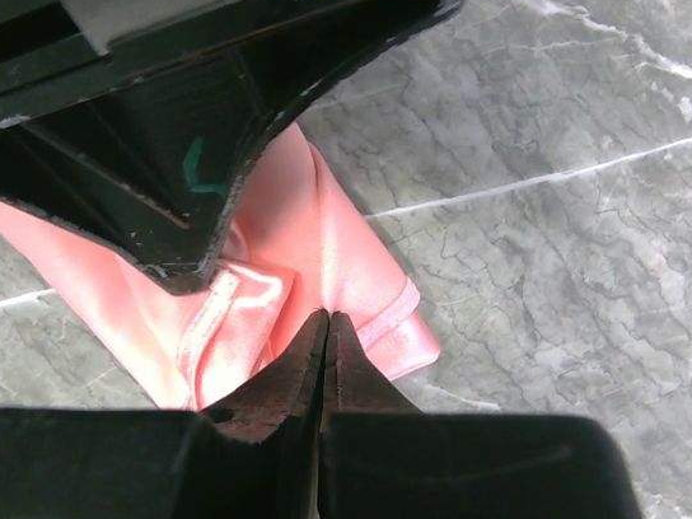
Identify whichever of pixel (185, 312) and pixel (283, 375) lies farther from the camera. pixel (185, 312)
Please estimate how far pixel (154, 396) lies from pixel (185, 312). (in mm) 32 millimeters
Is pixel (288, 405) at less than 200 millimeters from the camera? yes
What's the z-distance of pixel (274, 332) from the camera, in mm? 163 millimeters
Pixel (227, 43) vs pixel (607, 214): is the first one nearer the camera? yes
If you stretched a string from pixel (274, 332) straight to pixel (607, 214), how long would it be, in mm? 132 millimeters
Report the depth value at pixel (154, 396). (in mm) 164 millimeters
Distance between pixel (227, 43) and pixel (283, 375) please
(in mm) 58 millimeters
